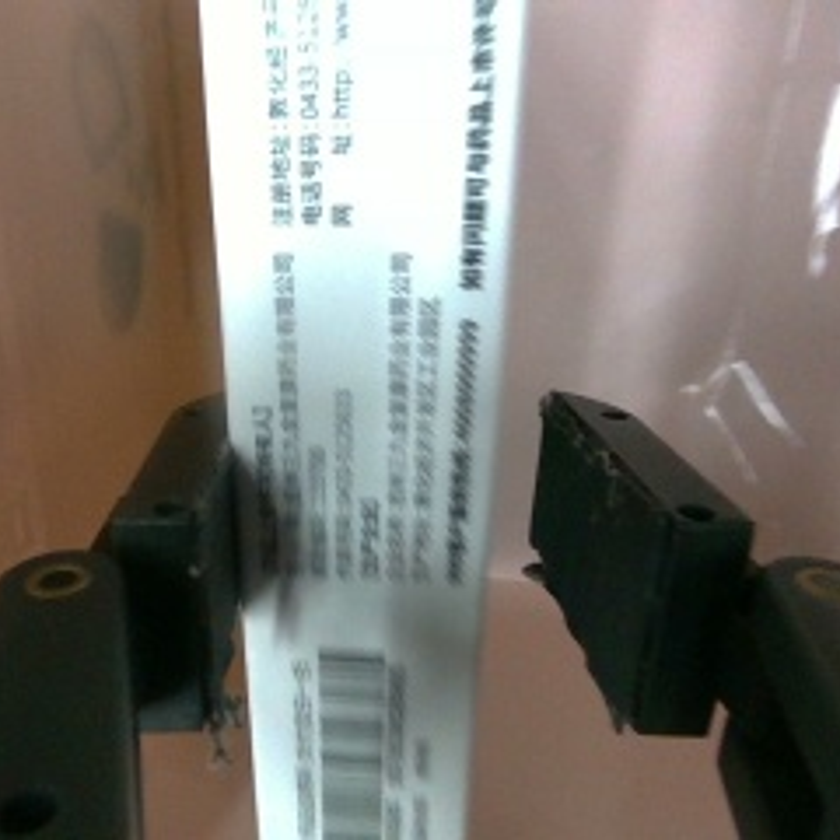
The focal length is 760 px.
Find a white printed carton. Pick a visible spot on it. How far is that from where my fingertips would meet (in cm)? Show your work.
Where the fingertips would meet: at (380, 463), depth: about 11.2 cm
White printed carton: at (369, 225), depth: about 7.2 cm
Forward = object depth - fingertip depth = 7.2 - 11.2 = -4.0 cm
Right of the fingertips: about -0.4 cm
Down from the fingertips: about -2.5 cm
Total distance = sqrt(forward^2 + right^2 + down^2) = sqrt((-4.0)^2 + (-0.4)^2 + (-2.5)^2) = 4.7 cm
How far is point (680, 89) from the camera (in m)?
0.144
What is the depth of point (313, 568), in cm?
8.5
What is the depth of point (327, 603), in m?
0.087
